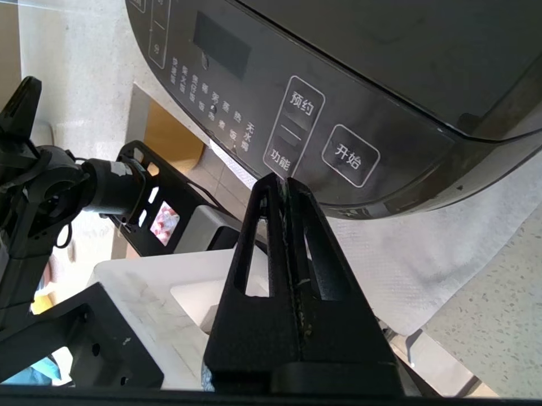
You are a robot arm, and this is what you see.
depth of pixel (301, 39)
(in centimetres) 14.4 cm
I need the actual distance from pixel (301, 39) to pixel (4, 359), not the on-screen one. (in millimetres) 266 mm
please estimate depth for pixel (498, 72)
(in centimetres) 10.6 cm
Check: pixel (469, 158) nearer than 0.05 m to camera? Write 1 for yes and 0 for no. 0
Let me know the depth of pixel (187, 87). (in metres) 0.204 m
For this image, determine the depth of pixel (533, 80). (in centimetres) 10.3 cm
